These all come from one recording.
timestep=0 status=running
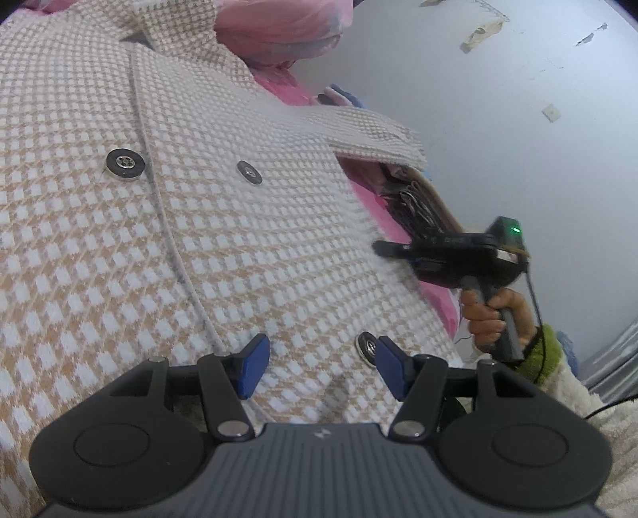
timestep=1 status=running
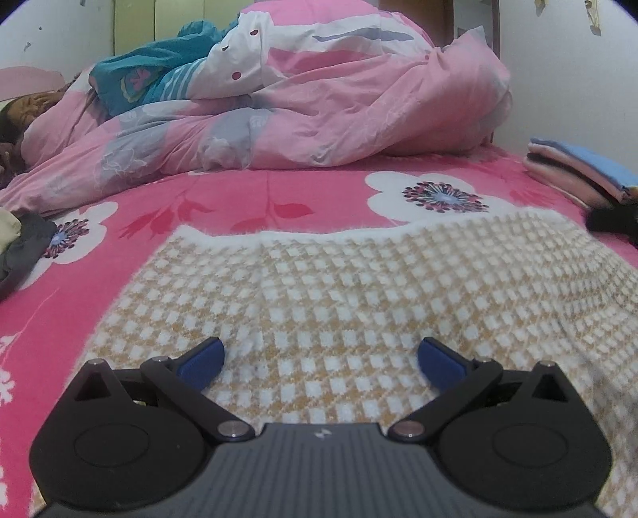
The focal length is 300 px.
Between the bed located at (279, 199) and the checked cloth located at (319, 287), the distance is 27 cm.
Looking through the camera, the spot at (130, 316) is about 14 cm away.
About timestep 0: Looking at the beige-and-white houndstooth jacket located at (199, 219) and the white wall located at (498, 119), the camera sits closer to the beige-and-white houndstooth jacket.
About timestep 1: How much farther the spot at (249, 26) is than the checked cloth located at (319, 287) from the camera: 38 cm.
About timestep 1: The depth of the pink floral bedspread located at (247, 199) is 40 cm.
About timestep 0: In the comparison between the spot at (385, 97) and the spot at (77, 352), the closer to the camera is the spot at (77, 352).
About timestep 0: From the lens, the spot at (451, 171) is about 140 cm away.
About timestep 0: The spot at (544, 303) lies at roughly 127 cm from the camera.
